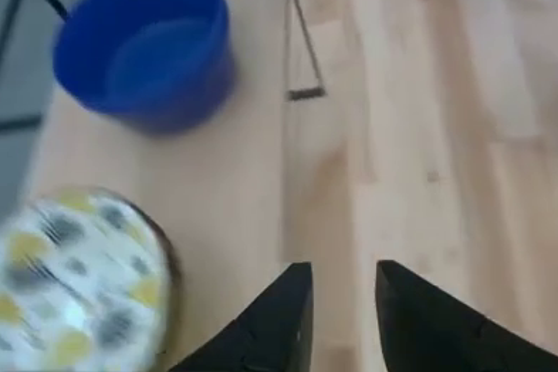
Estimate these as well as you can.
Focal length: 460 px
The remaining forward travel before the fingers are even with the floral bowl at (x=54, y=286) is 3.9 in.
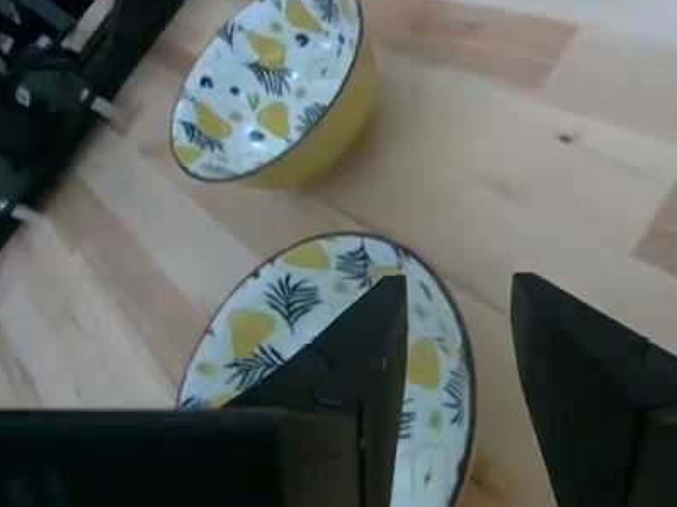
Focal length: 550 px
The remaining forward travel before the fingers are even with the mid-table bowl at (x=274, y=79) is 9.2 in.
